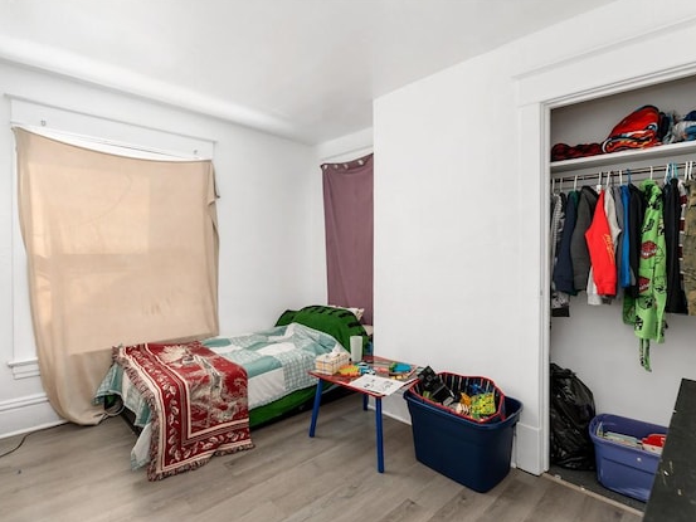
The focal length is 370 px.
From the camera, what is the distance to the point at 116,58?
2.30 meters

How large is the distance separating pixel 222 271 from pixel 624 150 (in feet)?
10.1

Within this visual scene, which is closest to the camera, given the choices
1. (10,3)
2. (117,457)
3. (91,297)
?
(10,3)

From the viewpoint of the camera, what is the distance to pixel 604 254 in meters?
2.03

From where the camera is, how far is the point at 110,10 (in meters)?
1.84

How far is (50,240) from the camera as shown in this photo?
2.50 meters

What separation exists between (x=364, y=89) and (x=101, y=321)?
2.65m

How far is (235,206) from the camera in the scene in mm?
3553

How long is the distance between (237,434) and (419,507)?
1.20 metres

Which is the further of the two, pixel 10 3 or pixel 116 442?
pixel 116 442

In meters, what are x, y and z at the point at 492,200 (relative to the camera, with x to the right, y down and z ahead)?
(0.88, -0.37, 2.31)

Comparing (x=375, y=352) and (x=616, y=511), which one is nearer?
(x=616, y=511)

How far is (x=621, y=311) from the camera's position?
2.26 metres

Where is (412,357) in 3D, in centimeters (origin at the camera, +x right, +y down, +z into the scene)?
(47, 72, 275)

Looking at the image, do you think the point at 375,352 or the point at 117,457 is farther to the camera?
the point at 375,352

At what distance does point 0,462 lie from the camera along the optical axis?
2.10 metres

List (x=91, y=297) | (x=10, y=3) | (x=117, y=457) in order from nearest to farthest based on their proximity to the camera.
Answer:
(x=10, y=3)
(x=117, y=457)
(x=91, y=297)

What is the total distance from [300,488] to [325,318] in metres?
1.51

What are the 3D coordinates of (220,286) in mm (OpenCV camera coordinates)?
(-1204, 238, 3435)

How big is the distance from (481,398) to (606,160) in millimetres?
1506

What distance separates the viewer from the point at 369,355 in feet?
9.68

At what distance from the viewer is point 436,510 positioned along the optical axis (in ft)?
6.00

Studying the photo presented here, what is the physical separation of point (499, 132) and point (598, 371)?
5.21 ft
